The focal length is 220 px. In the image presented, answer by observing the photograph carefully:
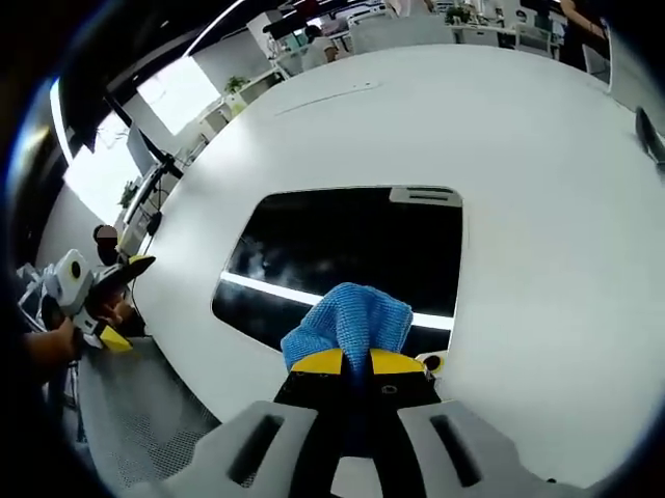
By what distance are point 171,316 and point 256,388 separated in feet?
0.66

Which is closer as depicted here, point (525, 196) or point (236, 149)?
point (525, 196)

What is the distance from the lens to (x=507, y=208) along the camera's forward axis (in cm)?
14.4

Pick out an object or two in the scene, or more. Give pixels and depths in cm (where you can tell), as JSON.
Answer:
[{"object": "blue cleaning cloth", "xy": [350, 322], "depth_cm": 10.3}, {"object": "mirror", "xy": [343, 254]}]

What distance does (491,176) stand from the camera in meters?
0.16

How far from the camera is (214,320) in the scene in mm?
199

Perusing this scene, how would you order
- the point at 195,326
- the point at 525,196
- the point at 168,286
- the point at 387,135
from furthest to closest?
the point at 168,286 > the point at 387,135 > the point at 195,326 > the point at 525,196

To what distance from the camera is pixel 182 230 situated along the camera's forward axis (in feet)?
1.15

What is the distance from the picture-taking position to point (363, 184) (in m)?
0.21

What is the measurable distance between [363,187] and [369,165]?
0.04 meters

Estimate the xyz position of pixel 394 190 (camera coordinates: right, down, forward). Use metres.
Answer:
(0.044, -0.055, 0.188)

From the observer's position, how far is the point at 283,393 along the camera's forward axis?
0.215ft

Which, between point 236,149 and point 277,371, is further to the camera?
point 236,149

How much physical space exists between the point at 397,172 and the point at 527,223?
133 mm

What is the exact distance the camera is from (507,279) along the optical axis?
12.1cm

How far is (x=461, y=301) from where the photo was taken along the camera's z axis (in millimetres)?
127

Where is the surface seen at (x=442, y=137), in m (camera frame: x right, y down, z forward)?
(0.113, -0.133, 0.211)

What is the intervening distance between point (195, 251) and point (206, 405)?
8.87 inches
